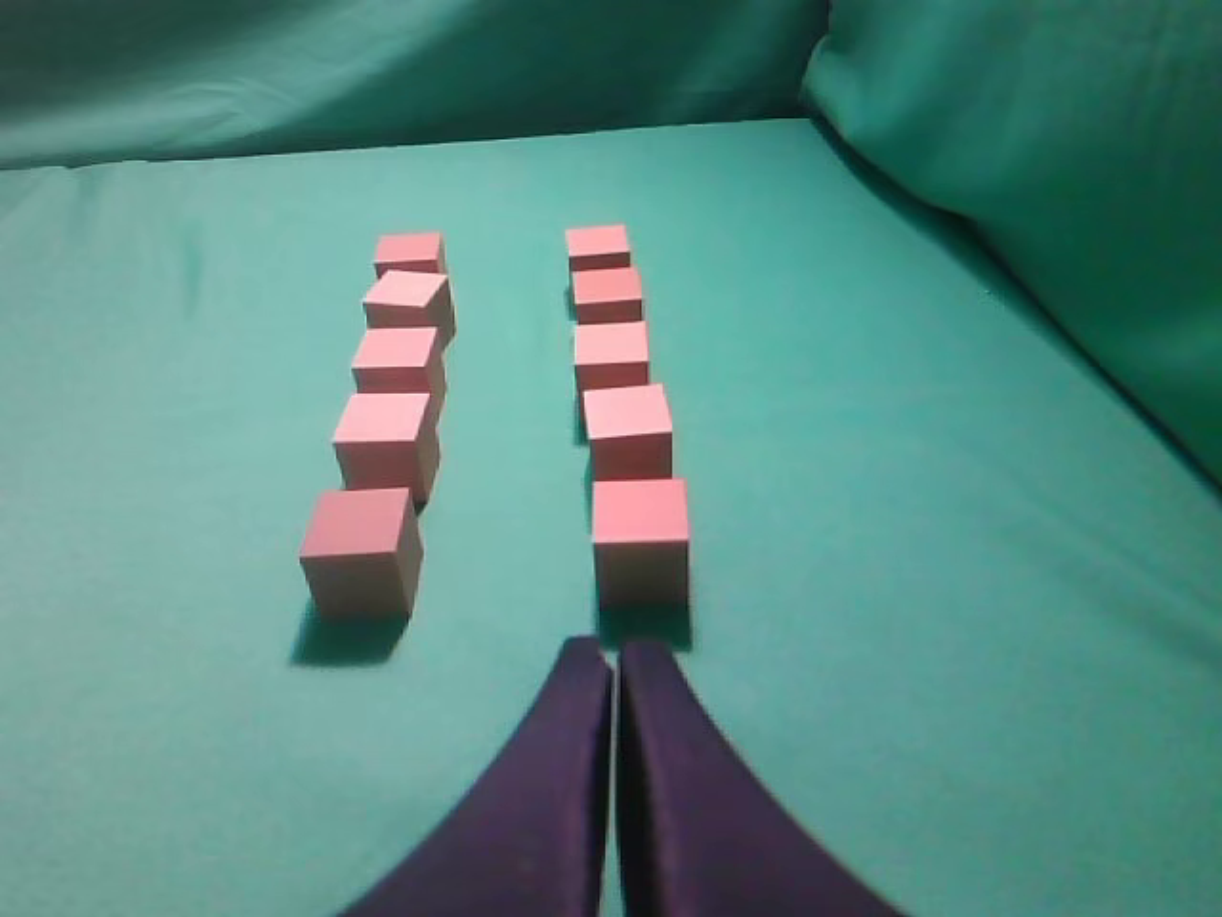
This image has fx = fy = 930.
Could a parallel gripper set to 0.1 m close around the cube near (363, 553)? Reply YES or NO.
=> YES
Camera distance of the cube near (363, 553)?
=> 0.283 m
